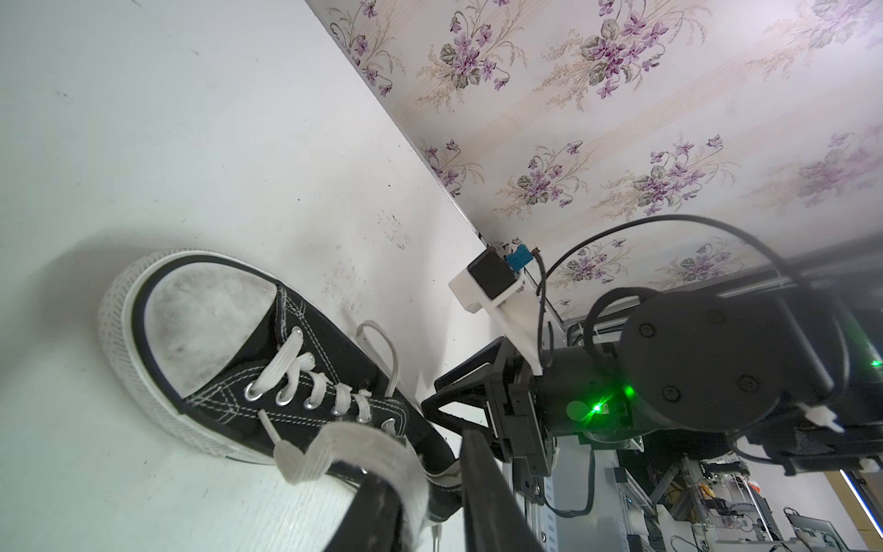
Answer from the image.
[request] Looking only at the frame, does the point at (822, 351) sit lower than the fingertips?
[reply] No.
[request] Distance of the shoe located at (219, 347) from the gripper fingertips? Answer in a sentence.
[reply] The gap between the jaw tips and the shoe located at (219, 347) is about 115mm.
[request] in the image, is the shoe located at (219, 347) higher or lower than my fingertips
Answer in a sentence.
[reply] In the image, the shoe located at (219, 347) appears higher than the fingertips.
